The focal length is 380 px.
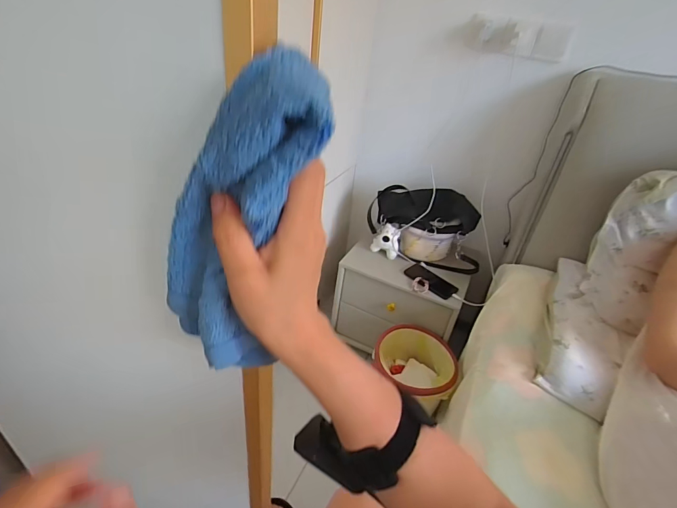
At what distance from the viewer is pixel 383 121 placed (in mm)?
1255

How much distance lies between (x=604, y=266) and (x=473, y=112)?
1.780 ft

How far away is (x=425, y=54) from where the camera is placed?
108.0 cm

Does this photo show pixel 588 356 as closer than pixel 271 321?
No

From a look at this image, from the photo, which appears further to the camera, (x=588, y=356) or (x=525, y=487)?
(x=588, y=356)

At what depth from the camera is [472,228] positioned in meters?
1.229

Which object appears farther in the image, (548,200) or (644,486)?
(548,200)

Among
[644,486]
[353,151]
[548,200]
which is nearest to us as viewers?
[644,486]

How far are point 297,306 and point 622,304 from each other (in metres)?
1.016

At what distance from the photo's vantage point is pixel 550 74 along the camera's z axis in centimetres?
104.6

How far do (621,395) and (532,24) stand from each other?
2.988 feet

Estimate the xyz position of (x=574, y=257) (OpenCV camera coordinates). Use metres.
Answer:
(0.654, 0.010, 1.048)

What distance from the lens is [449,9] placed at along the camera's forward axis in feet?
3.342

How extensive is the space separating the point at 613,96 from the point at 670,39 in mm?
167

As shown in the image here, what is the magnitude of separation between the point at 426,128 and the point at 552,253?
51.8 cm

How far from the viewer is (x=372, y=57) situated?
1.193 metres

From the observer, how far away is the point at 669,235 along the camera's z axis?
0.840 metres

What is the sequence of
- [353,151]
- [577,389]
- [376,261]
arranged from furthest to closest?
[353,151] → [376,261] → [577,389]

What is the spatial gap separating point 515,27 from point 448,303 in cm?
77.7

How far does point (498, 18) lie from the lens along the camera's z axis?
3.364 feet

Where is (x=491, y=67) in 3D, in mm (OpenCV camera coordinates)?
(408, -497, 1012)

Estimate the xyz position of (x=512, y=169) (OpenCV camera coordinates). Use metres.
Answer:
(0.538, -0.260, 1.166)

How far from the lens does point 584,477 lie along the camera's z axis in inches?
26.56
